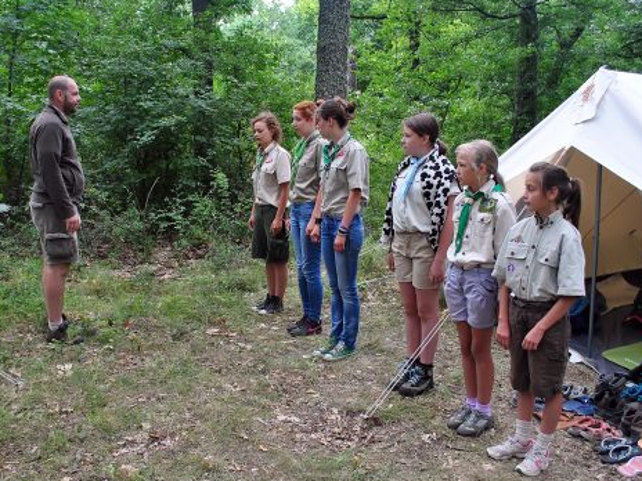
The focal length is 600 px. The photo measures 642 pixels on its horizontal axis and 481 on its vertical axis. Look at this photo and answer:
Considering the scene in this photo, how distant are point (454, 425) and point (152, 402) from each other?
1.87 metres

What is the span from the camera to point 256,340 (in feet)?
16.2

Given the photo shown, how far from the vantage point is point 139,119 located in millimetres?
7835

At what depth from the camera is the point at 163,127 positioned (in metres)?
7.85

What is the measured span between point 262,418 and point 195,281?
109 inches

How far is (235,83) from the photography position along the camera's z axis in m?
8.69

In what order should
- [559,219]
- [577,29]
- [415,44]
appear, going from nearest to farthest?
[559,219] < [577,29] < [415,44]

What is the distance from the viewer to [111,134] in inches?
311

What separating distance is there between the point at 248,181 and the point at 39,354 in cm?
487

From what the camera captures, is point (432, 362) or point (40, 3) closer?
point (432, 362)

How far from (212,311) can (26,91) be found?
471 cm

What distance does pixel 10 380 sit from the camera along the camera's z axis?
3.95 metres

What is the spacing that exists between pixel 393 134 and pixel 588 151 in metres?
6.56

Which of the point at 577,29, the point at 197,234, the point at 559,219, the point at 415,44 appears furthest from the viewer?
the point at 415,44

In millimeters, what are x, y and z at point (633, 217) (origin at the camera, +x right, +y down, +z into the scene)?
(3121, -228, 6186)

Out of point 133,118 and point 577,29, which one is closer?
point 133,118

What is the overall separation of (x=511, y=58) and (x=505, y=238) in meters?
7.38

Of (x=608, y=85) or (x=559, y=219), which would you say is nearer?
(x=559, y=219)

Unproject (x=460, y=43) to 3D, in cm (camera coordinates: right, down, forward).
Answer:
(259, -368, 1140)

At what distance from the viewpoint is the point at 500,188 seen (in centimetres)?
330

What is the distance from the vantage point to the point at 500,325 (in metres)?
3.12

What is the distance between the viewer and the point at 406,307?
3.96 meters

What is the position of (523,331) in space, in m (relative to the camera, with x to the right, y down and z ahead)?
(1.01, 0.45, 3.07)
